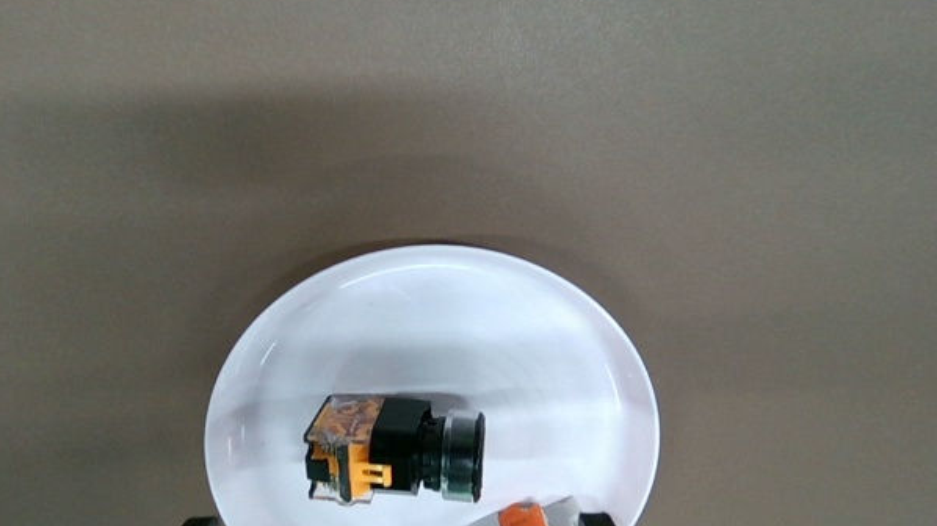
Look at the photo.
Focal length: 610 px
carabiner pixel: Not in the image.
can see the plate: Yes.
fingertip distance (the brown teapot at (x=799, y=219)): Not in view.
